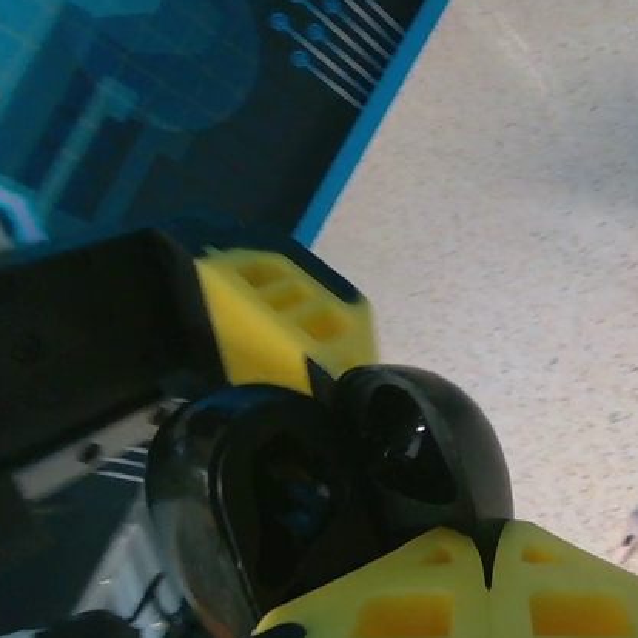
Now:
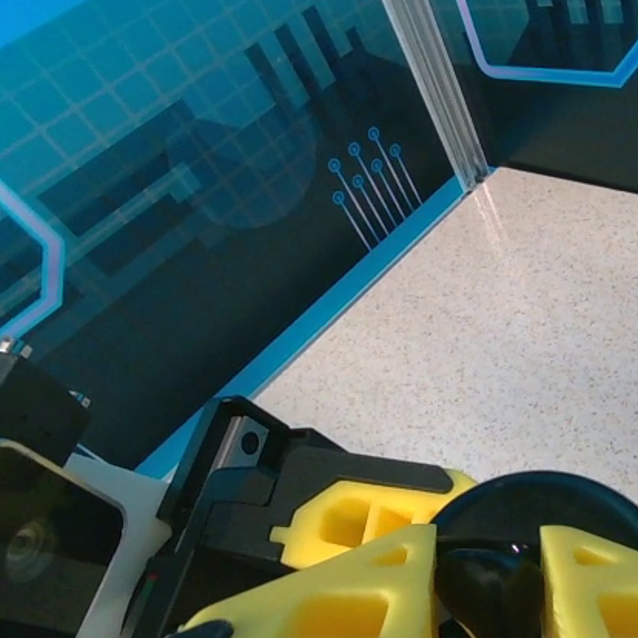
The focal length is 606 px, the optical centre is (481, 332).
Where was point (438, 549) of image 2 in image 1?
on the gripper
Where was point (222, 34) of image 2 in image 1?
out of view
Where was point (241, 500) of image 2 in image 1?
moved
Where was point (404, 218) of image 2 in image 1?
[388, 56]
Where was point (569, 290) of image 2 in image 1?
[564, 77]
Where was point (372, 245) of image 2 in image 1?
[361, 101]
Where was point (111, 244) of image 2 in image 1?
[75, 187]
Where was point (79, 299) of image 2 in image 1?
hidden
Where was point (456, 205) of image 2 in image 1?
[441, 20]
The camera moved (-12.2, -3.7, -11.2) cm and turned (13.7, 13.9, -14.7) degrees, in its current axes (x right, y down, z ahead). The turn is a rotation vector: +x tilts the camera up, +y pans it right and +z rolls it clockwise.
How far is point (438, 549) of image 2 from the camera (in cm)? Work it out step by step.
Match in image 1: it moves with the camera, so can't triangulate
Depth ≈ 8.6 cm
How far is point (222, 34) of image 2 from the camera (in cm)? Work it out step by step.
Match in image 1: out of view, so can't triangulate
Depth ≈ 64.6 cm
